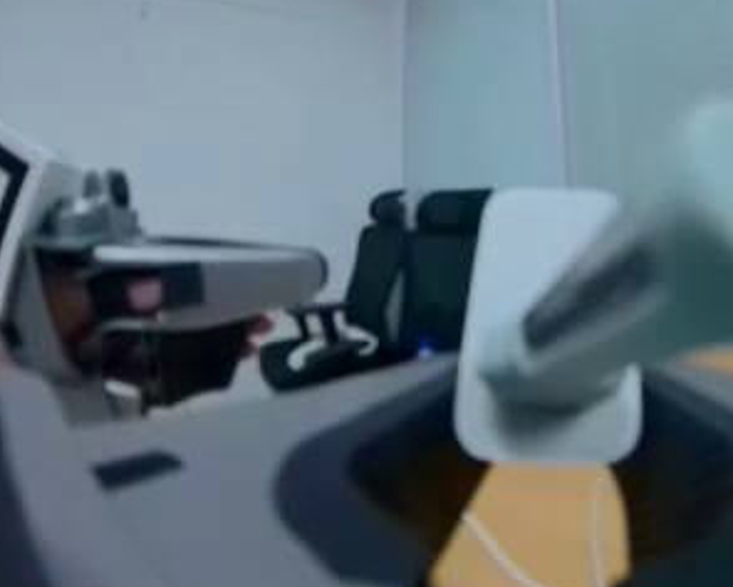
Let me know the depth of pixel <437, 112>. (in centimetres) Approx. 156.4 cm.
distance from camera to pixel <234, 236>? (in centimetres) Approx. 197.4 cm.
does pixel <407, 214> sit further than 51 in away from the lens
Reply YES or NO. YES.
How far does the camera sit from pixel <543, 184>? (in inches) Approx. 40.8 in.
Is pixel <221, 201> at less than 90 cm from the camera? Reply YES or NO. NO.
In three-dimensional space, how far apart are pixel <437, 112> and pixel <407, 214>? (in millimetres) Approx. 508 mm.
